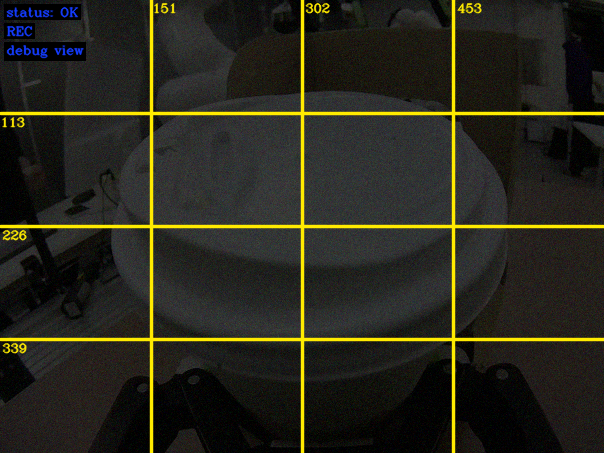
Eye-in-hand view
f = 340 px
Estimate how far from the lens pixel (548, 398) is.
18.2 cm.
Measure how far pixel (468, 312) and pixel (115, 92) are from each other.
108.4 cm.
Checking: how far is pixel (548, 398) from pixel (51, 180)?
285.0 cm.
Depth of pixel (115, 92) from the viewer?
86.1 cm.
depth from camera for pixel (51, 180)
208.1 cm.
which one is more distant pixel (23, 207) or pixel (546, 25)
Pixel (546, 25).
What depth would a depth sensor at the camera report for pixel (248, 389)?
7.6 cm.
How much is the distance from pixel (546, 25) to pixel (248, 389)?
626.4 cm.
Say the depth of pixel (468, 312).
6.2 cm.
